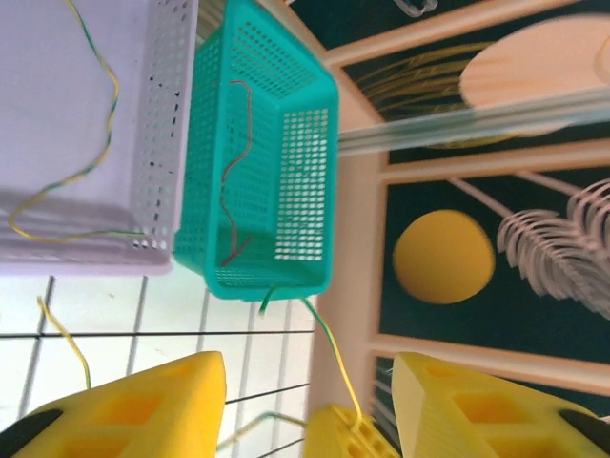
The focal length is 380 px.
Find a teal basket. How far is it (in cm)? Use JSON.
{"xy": [287, 143], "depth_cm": 64.7}
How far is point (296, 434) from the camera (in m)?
0.701
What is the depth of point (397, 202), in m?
0.781
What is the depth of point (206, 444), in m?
0.080
